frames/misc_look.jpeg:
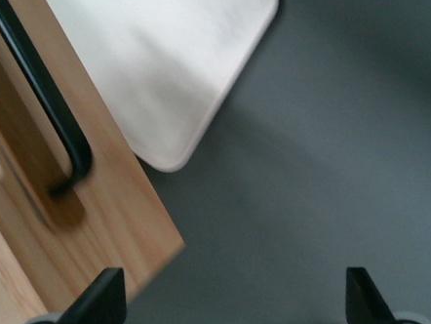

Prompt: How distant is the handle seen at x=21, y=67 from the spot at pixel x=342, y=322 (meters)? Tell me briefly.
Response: Somewhere around 0.445 m.

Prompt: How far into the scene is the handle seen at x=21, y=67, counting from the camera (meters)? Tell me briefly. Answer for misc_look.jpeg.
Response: The camera is 0.214 m from the handle seen at x=21, y=67.

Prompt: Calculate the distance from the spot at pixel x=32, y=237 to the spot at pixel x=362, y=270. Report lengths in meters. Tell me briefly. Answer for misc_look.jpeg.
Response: About 0.172 m, straight-line.

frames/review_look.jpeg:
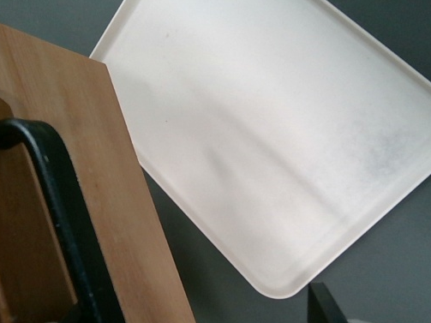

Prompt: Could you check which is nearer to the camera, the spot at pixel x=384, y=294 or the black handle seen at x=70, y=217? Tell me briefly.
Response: The nearer one is the black handle seen at x=70, y=217.

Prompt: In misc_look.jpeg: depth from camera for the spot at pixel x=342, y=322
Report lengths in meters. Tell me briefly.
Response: Looks like 0.465 m.

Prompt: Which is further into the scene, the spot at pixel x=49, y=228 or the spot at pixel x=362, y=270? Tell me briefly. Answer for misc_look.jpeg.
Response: Farther: the spot at pixel x=49, y=228

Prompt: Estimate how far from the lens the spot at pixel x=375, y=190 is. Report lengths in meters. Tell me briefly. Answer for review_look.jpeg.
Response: Looks like 0.317 m.

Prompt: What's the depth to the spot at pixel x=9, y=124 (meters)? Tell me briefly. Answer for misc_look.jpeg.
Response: That's 0.223 m.

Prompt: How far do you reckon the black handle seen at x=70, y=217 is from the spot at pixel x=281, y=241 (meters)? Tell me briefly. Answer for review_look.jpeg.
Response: Looks like 0.279 m.

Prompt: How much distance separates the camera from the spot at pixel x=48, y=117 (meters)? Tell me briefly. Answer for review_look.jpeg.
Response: The spot at pixel x=48, y=117 sits about 0.174 m away.

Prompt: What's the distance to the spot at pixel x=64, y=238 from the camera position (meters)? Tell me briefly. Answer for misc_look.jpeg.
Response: About 0.227 m from the camera.

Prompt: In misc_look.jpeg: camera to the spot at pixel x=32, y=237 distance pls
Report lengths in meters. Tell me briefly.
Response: Close to 0.214 m.

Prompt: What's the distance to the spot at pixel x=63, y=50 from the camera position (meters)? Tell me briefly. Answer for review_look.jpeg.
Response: It's about 0.202 m away.

